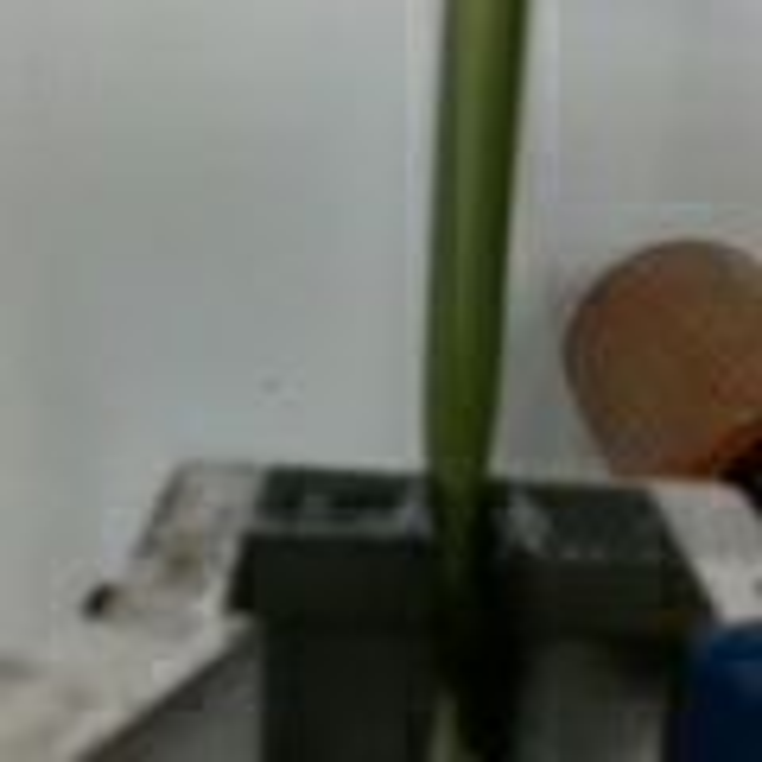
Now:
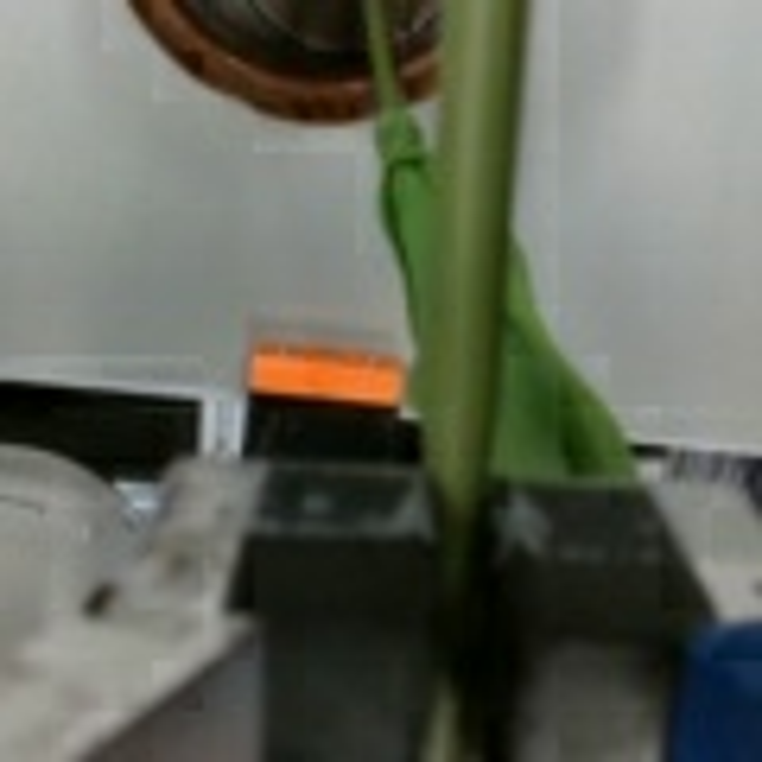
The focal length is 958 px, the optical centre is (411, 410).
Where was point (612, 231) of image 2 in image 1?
out of view
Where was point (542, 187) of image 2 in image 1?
out of view
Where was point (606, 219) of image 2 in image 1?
out of view
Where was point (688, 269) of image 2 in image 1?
out of view
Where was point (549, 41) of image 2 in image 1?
out of view
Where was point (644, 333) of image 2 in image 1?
out of view
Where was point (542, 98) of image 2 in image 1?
out of view
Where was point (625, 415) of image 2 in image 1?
out of view
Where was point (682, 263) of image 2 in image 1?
out of view
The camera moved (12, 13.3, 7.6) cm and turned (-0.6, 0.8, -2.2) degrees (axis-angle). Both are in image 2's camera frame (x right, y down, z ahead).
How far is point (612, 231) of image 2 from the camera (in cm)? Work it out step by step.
Match in image 1: out of view, so can't triangulate
Depth ≈ 35.4 cm
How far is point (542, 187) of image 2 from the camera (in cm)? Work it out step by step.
Match in image 1: out of view, so can't triangulate
Depth ≈ 34.7 cm
